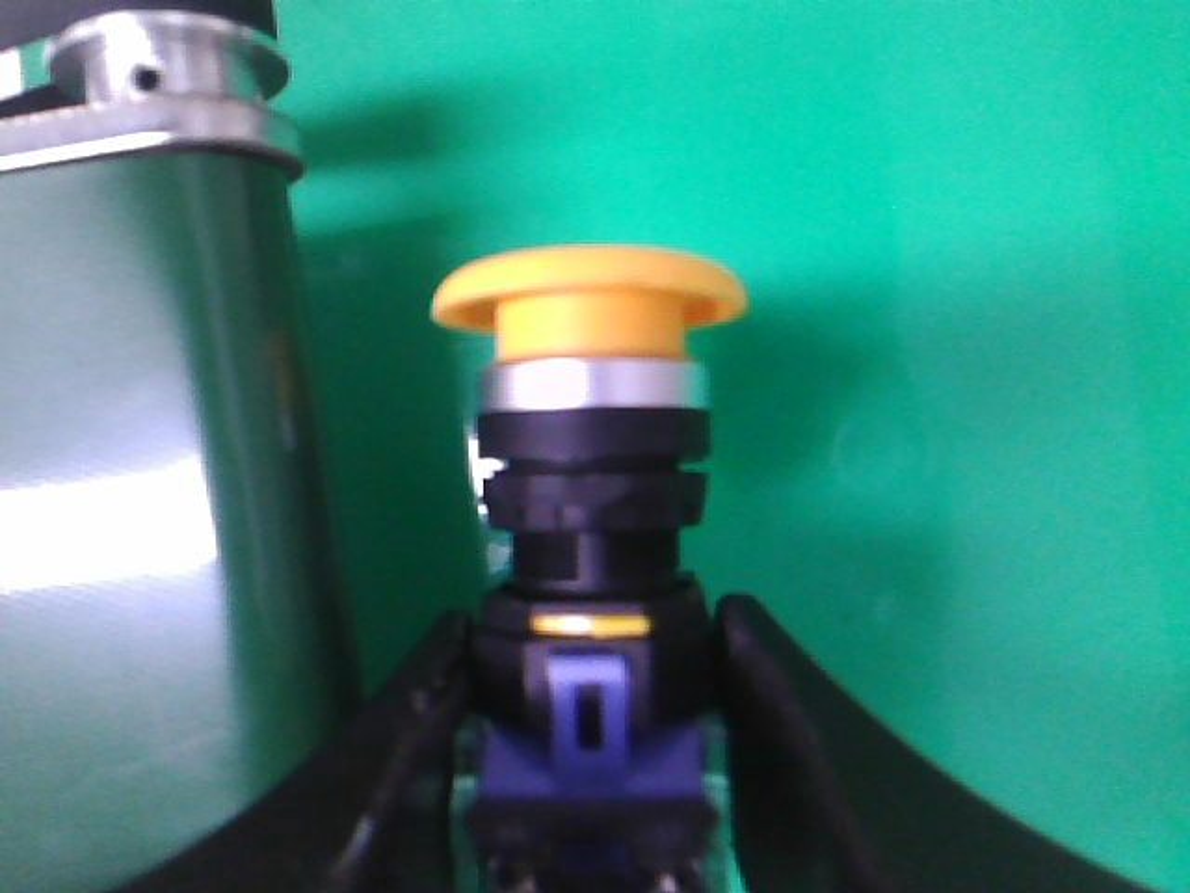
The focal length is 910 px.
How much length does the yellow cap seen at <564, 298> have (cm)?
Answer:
Approximately 3.8 centimetres.
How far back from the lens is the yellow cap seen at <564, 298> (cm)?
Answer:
Approximately 10.6 centimetres.
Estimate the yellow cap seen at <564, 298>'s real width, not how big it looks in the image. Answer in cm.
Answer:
Approximately 1.2 centimetres.
